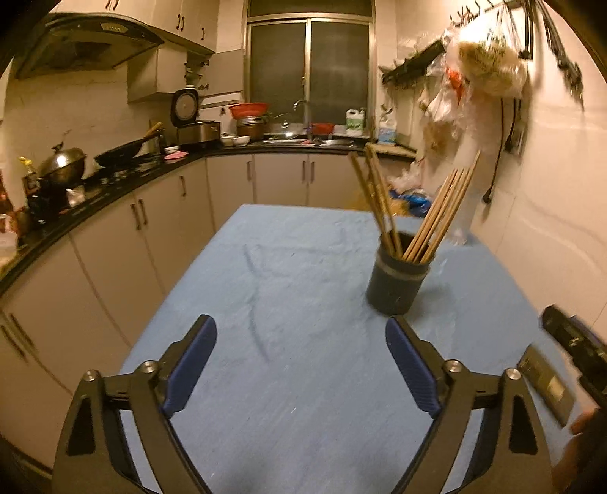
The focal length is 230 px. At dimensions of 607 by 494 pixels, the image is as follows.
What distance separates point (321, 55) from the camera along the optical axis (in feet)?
4.849

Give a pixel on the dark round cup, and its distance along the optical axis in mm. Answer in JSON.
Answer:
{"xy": [396, 283], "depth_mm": 284}

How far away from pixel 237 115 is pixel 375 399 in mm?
1936

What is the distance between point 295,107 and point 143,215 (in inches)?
60.30

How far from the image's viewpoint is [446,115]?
2.410ft

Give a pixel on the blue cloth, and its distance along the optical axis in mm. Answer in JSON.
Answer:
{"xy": [296, 266], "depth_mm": 412}

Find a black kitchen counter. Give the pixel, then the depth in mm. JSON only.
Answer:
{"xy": [114, 182], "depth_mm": 797}

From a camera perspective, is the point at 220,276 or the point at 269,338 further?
the point at 220,276

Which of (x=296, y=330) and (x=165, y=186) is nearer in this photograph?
(x=296, y=330)

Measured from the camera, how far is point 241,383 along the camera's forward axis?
220mm

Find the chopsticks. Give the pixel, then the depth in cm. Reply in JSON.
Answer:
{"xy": [441, 213], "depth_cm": 28.1}

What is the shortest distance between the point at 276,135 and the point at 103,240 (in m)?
1.606

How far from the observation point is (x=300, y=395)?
0.214 meters

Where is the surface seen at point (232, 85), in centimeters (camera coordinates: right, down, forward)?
(-60.1, -145.5, 158.0)

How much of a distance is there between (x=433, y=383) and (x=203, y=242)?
170.5cm

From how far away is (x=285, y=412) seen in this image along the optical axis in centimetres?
19.6

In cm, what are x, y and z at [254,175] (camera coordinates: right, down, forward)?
(-32.0, -52.5, 150.3)

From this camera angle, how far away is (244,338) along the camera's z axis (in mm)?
275

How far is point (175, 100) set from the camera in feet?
3.995

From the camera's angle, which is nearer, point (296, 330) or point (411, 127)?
point (296, 330)

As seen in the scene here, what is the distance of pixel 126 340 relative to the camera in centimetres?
78.3
